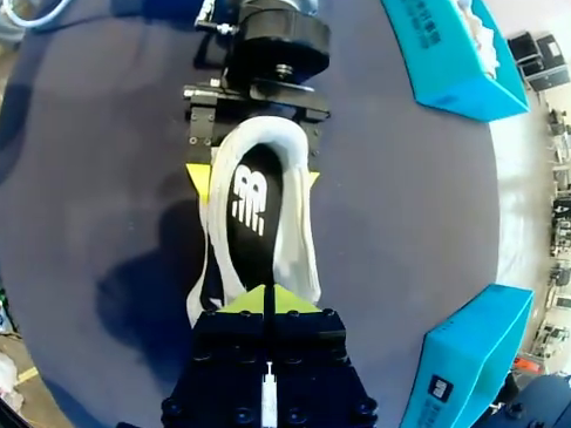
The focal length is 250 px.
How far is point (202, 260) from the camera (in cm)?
24.3
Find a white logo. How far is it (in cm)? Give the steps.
Pixel: (250, 185)
Opposite edges: (248, 226), (250, 171)
Size in the image = √((250 - 248)² + (226 - 171)²) = 55 px
True size ≈ 4.9 cm
Distance = focal length × true size / size in the image = 250 × 4.9 / 55 = 22.3 cm
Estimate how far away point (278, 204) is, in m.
0.23
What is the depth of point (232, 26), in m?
0.19
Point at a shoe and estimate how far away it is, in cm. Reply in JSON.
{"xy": [256, 221], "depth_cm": 21.9}
